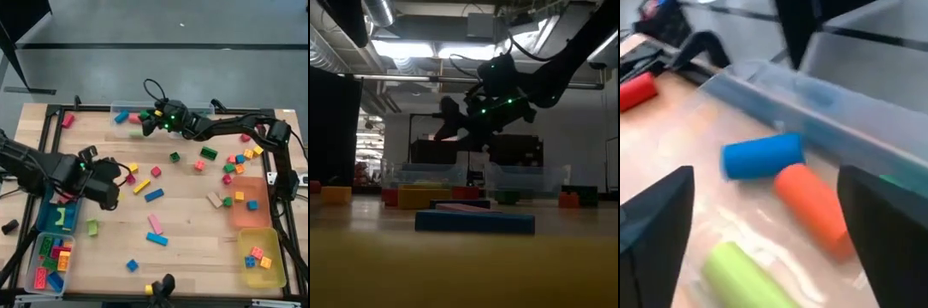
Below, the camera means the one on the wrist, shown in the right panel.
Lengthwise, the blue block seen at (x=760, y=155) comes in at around sixty-three millimetres.
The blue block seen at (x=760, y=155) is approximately thirty millimetres in width.
